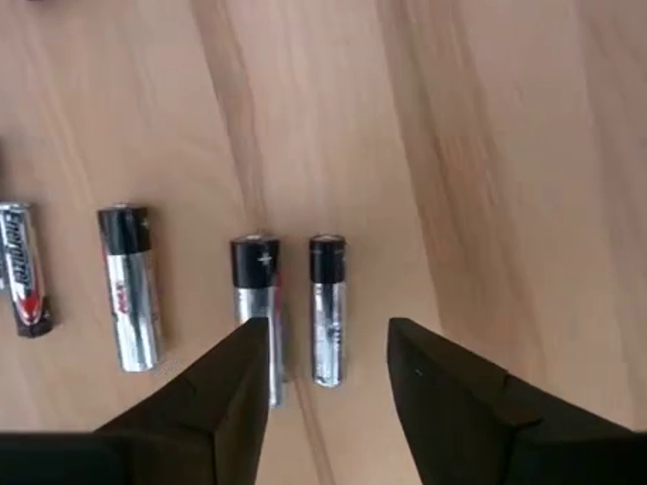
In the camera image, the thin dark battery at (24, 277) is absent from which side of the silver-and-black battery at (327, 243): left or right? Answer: right
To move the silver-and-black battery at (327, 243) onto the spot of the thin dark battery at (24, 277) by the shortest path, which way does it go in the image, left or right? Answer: left
